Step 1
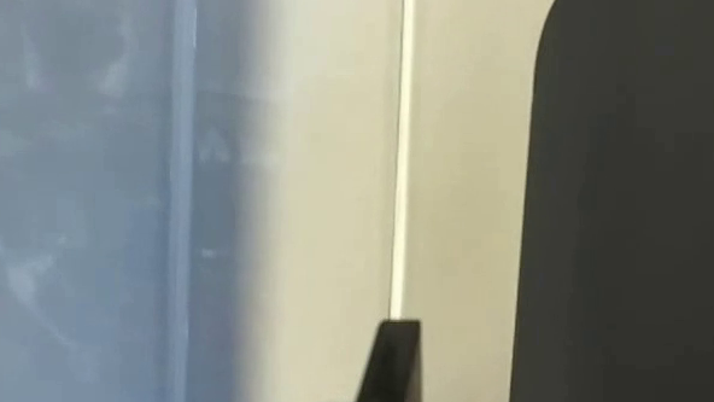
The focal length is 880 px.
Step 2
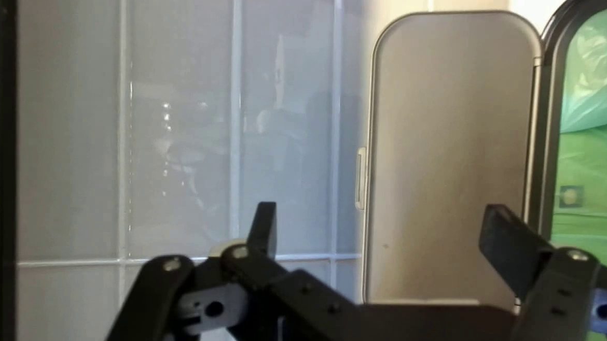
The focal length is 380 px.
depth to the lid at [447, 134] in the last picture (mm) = 271
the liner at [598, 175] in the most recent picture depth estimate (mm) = 264
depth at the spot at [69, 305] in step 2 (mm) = 358
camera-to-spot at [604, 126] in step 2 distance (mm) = 260
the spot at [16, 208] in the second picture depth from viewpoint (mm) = 347
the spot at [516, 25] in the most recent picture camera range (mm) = 259
